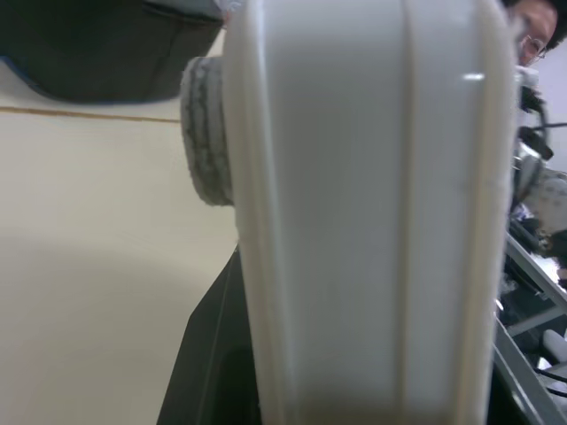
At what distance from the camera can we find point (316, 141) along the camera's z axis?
0.052 metres

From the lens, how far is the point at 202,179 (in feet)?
0.195

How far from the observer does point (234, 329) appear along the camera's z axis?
0.061 m

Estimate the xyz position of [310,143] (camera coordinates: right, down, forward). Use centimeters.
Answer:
(0.4, -1.1, 5.3)

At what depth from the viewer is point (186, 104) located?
0.187ft

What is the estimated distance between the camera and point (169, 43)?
0.335 meters

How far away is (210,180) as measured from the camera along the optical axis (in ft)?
0.195

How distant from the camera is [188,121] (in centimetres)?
5.7

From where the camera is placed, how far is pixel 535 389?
60 millimetres

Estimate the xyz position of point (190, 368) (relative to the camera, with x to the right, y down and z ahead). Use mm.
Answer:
(-15, 26, 58)

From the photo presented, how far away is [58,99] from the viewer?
0.316 m
